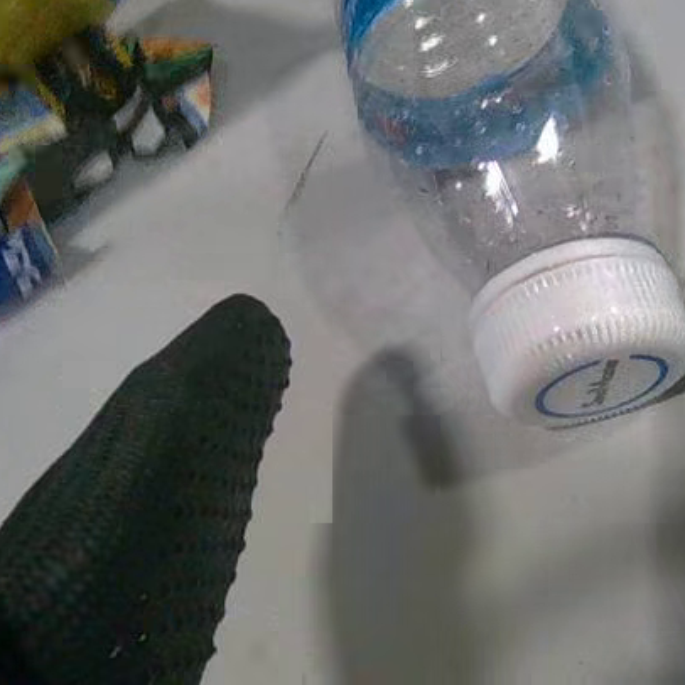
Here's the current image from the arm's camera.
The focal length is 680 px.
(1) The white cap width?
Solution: About 1.1 inches across.
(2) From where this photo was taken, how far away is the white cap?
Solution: I'd estimate 3.4 inches.
